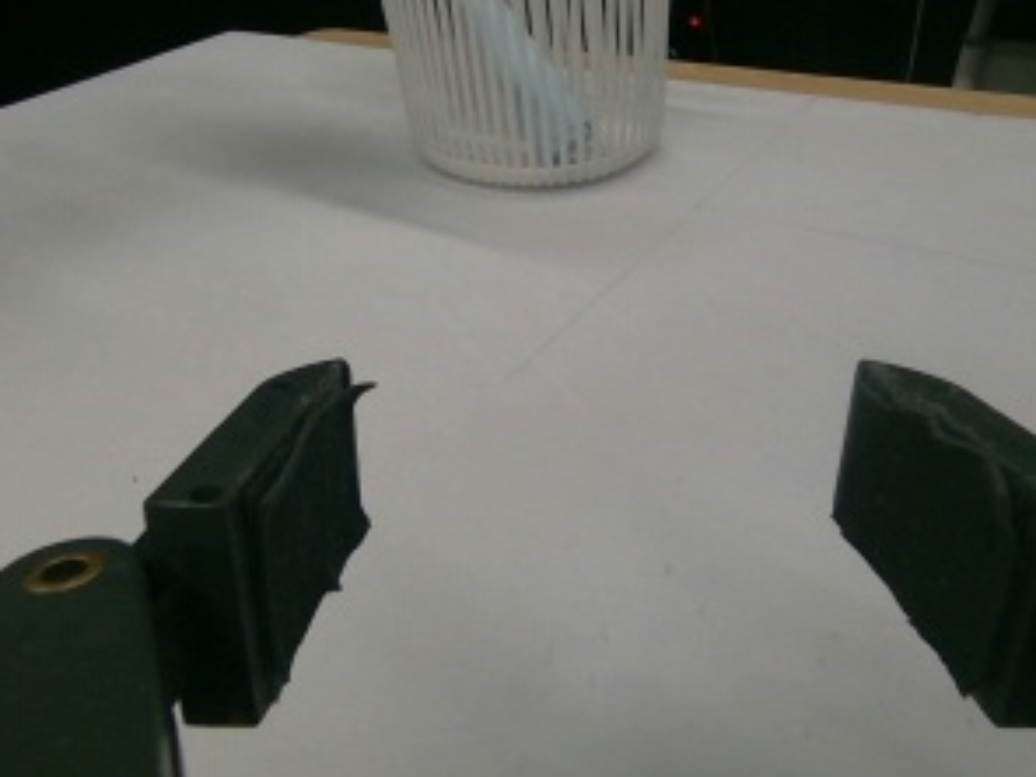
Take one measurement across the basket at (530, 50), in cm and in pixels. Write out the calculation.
Real span ≈ 11.9 cm
Edges: (400, 78), (663, 78)
Span in the image = 663 − 400 = 263 px
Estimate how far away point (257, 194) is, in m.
0.368
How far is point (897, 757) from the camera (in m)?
0.139
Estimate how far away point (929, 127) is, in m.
0.364
